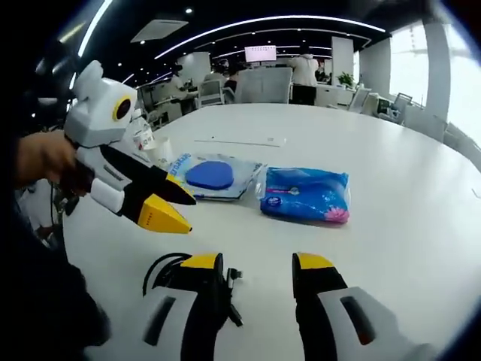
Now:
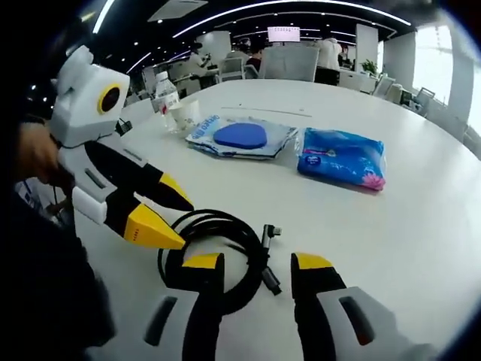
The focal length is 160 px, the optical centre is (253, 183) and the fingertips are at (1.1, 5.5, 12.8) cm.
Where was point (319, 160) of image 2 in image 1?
[279, 201]
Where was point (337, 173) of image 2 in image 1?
[298, 212]
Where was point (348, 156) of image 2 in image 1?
[311, 193]
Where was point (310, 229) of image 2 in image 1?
[271, 269]
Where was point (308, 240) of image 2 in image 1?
[270, 278]
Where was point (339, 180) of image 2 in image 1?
[301, 218]
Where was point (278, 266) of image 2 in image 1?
[240, 303]
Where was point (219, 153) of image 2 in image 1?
[190, 194]
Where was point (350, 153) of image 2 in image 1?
[313, 189]
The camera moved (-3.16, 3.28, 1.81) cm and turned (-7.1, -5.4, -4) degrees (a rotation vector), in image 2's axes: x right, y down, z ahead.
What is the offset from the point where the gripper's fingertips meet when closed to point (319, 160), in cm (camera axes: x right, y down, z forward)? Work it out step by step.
In image 1: (279, 201)
Lens distortion: too large to triangulate
Depth ~ 20.4 cm
Right of the camera ~ 9.1 cm
Down from the camera ~ -3.2 cm
From the fingertips = (right, down, depth) - fingertips = (9.1, -3.2, 20.4) - (1.1, 5.5, 12.8) = (8.0, -8.7, 7.6) cm
Between the fingers? no
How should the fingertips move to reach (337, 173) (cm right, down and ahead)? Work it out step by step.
In image 1: (298, 212)
Lens distortion: too large to triangulate
Depth ~ 19.7 cm
Right of the camera ~ 11.4 cm
Down from the camera ~ -1.4 cm
From the fingertips = (right, down, depth) - fingertips = (11.4, -1.4, 19.7) - (1.1, 5.5, 12.8) = (10.3, -6.9, 6.9) cm
Between the fingers? no
